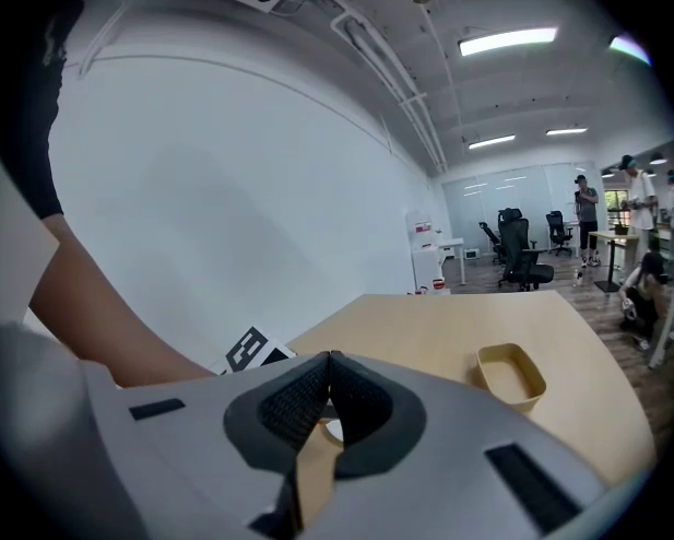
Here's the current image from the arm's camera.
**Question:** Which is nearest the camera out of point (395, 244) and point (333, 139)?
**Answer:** point (333, 139)

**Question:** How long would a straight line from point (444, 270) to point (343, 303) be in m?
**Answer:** 3.65

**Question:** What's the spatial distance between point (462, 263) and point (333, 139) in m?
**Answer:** 2.83

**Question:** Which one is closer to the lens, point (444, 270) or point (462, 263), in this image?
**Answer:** point (462, 263)

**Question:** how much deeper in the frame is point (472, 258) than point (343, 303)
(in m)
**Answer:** 2.93

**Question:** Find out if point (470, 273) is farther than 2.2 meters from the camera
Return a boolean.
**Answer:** true

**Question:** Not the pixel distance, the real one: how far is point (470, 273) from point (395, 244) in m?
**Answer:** 2.64

